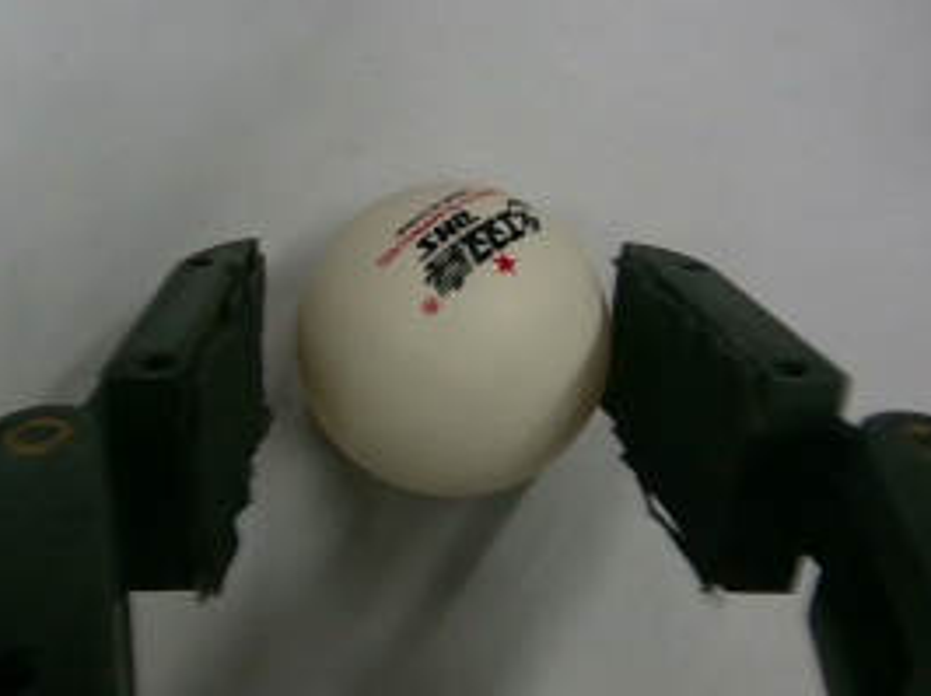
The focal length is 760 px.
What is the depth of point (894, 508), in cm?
5.6
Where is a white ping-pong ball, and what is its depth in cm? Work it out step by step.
Location: (453, 337)
Edges: (299, 341), (607, 341)
Span in the image = 607 − 299 = 308 px
Actual span ≈ 3.3 cm
Distance = focal length × actual span ÷ span in the image = 760 × 3.3 ÷ 308 = 8.1 cm
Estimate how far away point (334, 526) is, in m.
0.111
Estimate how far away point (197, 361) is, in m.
0.072
